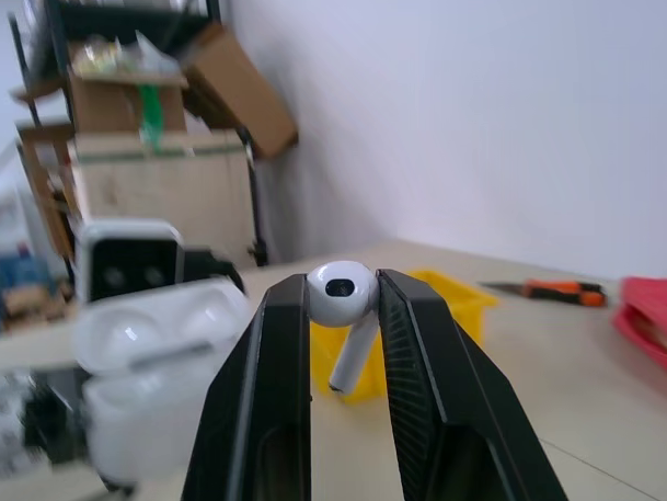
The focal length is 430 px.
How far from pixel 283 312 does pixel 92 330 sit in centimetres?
7.4

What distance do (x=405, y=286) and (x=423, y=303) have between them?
0.010m

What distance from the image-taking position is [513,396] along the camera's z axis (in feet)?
0.207

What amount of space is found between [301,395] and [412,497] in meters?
0.026

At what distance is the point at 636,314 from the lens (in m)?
0.499

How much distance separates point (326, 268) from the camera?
0.334ft

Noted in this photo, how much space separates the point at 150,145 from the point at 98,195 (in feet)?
0.527

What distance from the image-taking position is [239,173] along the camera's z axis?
3.717 ft

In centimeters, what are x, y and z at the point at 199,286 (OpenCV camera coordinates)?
(-4.5, 1.2, 14.4)

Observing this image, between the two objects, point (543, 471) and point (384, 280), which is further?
point (384, 280)

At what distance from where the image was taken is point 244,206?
1171 millimetres

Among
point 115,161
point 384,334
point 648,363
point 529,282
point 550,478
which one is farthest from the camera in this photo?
point 115,161

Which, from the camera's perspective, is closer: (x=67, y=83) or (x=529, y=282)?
(x=529, y=282)

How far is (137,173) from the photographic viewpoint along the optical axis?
96.3cm

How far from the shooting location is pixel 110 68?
88.8cm

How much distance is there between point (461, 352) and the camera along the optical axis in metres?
0.068

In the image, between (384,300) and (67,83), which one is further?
(67,83)

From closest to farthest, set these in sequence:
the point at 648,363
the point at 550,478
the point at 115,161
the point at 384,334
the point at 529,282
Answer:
the point at 550,478, the point at 384,334, the point at 648,363, the point at 529,282, the point at 115,161

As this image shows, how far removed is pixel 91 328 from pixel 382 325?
0.272ft

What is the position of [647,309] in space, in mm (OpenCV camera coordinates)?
(327, 62, 454)

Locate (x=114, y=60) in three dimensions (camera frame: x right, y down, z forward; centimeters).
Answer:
(-46.1, -40.0, 89.1)

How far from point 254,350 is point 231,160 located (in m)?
1.097

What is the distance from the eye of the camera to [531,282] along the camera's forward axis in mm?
632
